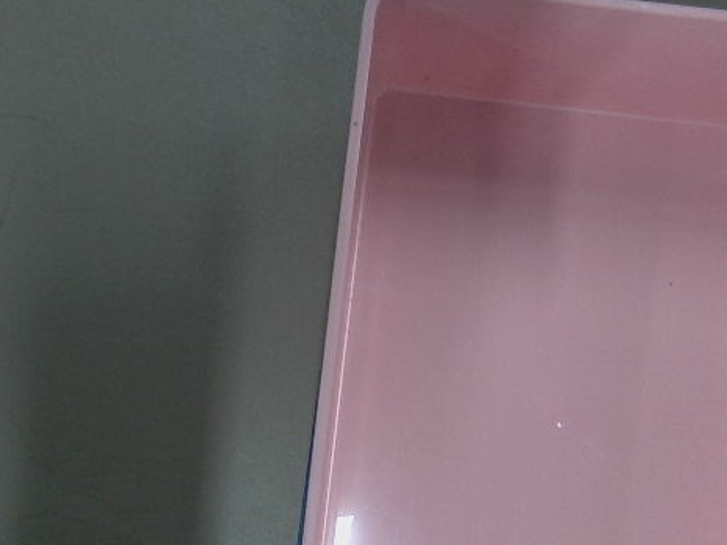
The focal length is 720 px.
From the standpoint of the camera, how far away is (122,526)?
13.72 inches

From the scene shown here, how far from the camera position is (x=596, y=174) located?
0.364m

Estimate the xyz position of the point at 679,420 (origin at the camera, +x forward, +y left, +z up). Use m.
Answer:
(0.363, -0.154, -0.073)

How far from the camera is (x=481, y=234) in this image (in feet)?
1.181

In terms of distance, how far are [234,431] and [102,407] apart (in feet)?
0.219

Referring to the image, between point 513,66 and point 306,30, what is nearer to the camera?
point 513,66

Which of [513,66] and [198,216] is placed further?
[198,216]

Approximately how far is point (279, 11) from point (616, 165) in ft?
0.595

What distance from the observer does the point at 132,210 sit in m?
0.353

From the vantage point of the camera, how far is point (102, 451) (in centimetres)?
34.9

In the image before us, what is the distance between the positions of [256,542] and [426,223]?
0.588ft

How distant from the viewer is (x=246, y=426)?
353mm

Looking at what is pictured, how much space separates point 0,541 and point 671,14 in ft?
1.226

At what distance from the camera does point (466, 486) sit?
1.168 ft

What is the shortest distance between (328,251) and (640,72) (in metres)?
0.157

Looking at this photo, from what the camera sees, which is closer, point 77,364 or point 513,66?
point 513,66

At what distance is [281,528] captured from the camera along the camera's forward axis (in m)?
0.353

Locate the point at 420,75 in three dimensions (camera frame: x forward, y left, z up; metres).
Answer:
(0.340, -0.026, 0.090)

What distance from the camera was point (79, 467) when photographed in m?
0.348

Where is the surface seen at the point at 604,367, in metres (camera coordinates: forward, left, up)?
(0.362, -0.117, -0.047)

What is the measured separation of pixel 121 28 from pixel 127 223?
0.315 feet
